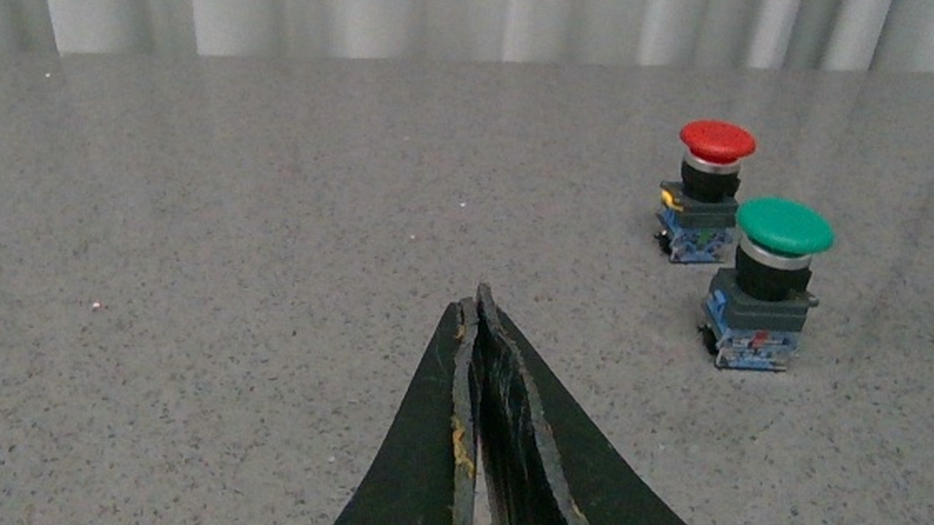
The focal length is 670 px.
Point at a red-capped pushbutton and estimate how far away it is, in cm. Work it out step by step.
Position in the image: (713, 140)
Endpoints: (685, 142), (755, 142)
Size in the image = 755 - 685 = 70 px
True size ≈ 3.5 cm
Distance from the camera = focal length × true size / size in the image = 670 × 3.5 / 70 = 33.5 cm
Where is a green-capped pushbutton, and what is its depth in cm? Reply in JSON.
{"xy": [784, 227], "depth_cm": 27.4}
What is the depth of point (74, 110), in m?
0.572
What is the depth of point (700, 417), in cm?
28.1
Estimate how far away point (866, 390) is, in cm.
29.5
